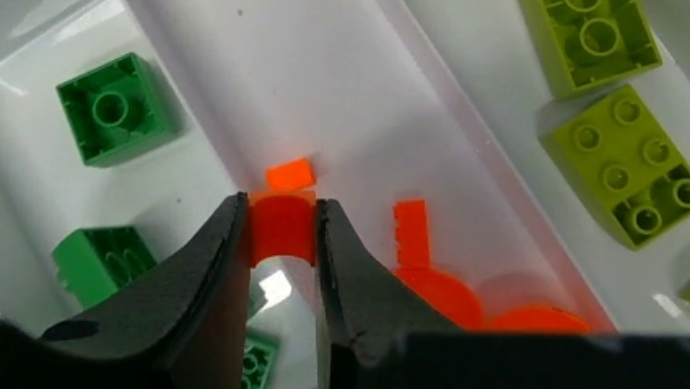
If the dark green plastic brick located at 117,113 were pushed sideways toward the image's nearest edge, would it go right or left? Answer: Left.
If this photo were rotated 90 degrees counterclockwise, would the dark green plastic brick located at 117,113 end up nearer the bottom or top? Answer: Bottom.
